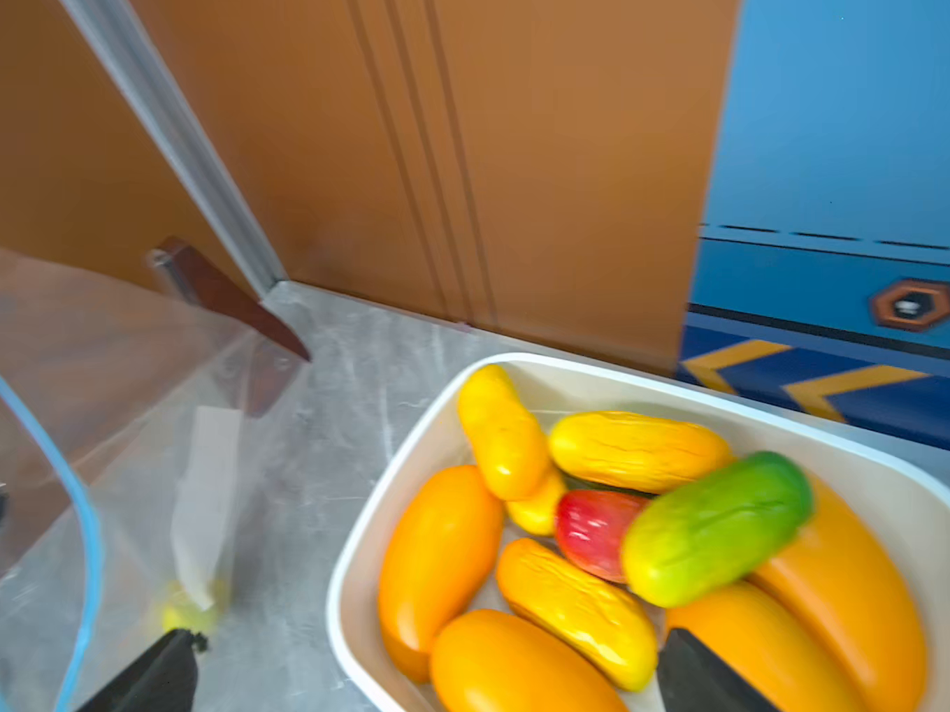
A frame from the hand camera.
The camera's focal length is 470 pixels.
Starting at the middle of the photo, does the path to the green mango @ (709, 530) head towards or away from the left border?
away from
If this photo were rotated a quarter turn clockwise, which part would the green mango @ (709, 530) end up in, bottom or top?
bottom
